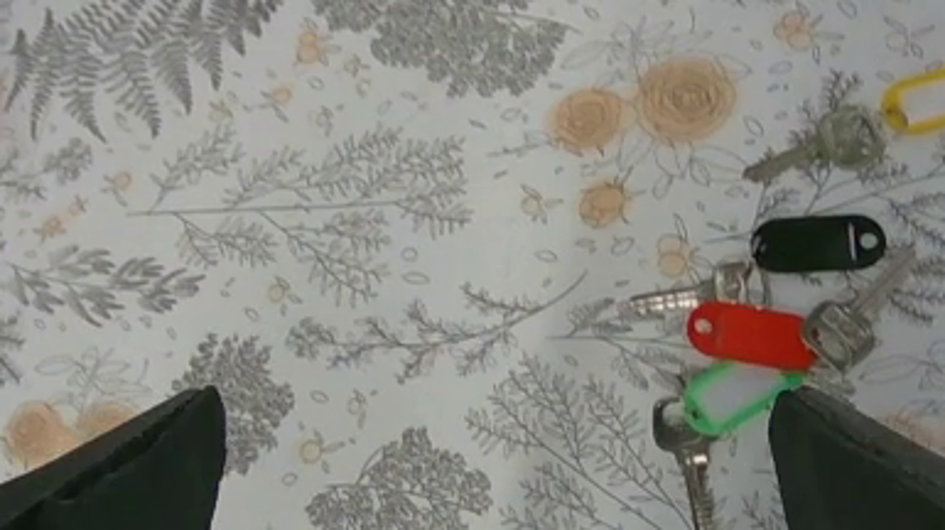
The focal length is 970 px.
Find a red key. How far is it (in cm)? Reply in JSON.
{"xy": [744, 334], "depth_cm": 35.1}
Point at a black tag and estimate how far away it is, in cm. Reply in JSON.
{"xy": [848, 239], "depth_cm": 35.7}
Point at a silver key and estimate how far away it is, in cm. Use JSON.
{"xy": [835, 330], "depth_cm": 34.7}
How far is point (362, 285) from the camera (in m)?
0.407
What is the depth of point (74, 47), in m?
0.491
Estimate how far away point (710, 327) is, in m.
0.355
